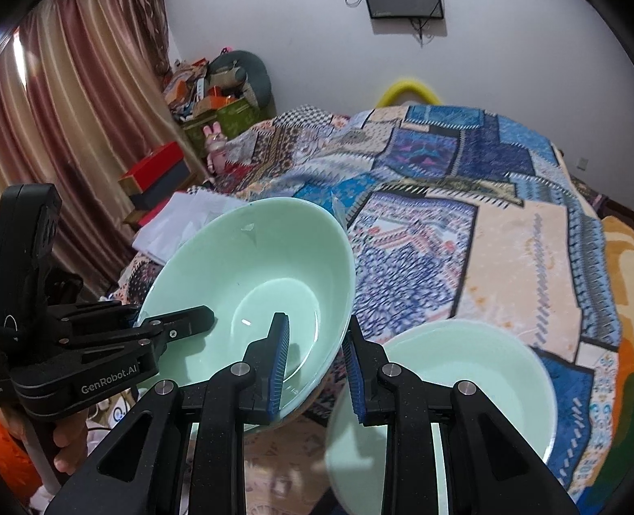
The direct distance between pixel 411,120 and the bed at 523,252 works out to 588 mm.
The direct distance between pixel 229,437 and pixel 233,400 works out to 14 mm.
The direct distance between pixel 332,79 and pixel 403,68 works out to 448 mm.
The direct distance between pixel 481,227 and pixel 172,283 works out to 351 mm.
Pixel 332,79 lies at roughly 1270 mm from the camera.
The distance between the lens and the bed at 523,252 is 237 mm.
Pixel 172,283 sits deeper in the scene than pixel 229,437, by 107 mm.
